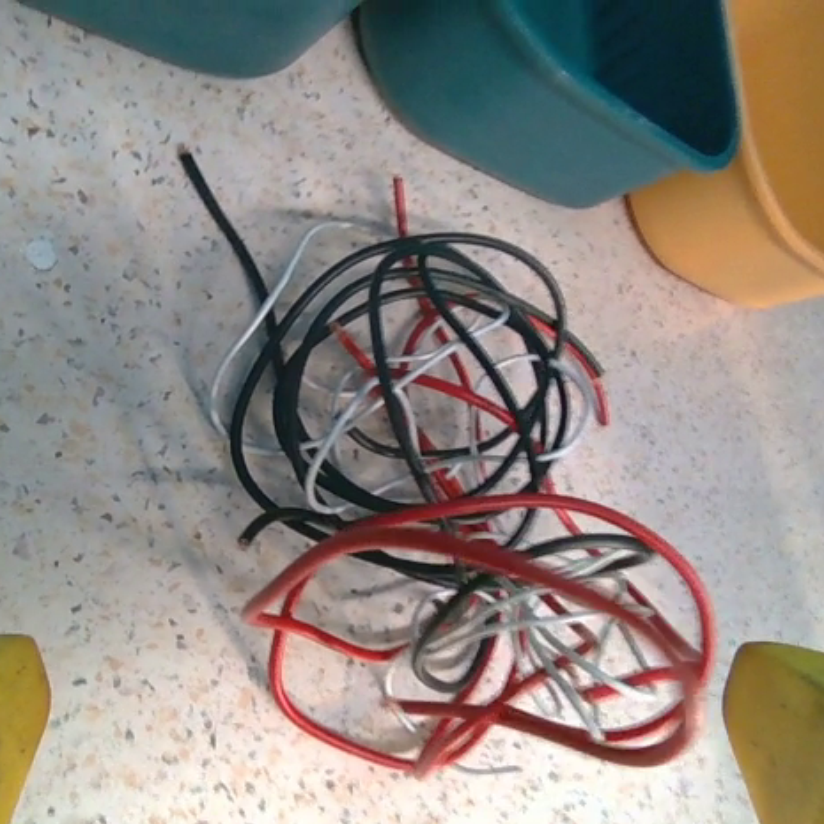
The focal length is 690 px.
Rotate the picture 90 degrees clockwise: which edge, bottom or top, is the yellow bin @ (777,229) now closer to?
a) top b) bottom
b) bottom
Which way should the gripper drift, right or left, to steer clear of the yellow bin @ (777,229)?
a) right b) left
b) left
